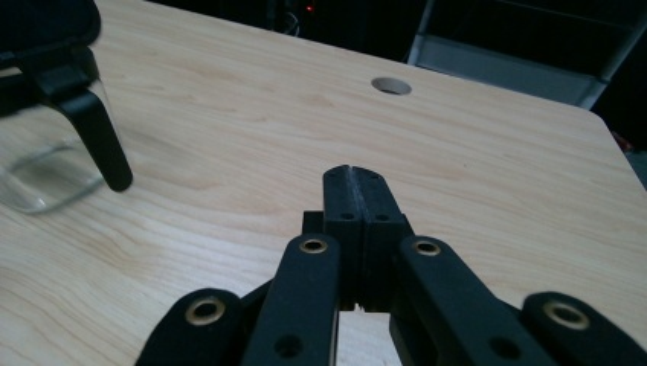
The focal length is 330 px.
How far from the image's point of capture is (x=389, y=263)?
0.081m

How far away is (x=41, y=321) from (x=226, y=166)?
0.139 m

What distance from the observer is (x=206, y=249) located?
19.6 centimetres

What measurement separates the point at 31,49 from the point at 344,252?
171mm

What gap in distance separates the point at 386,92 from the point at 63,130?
31.7 centimetres

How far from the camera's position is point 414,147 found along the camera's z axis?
0.305 meters

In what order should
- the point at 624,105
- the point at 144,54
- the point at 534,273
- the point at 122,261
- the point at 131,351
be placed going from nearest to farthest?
the point at 131,351 → the point at 122,261 → the point at 534,273 → the point at 144,54 → the point at 624,105

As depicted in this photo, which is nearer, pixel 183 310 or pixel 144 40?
pixel 183 310

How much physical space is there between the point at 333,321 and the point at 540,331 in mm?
34

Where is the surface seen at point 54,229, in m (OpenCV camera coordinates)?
(-0.159, 0.028, 0.195)

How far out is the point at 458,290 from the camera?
0.059m

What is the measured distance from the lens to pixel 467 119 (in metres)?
0.359

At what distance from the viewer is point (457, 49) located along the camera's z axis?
1.505 m

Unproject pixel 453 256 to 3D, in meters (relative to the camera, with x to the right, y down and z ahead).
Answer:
(0.028, 0.016, 0.070)

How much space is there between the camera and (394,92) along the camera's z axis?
1.284 feet

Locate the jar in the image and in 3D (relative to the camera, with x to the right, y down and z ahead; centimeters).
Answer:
(46, 173), at (-18.9, -0.7, 22.5)

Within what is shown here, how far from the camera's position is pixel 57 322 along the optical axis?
156 mm

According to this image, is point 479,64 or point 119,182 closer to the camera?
point 119,182
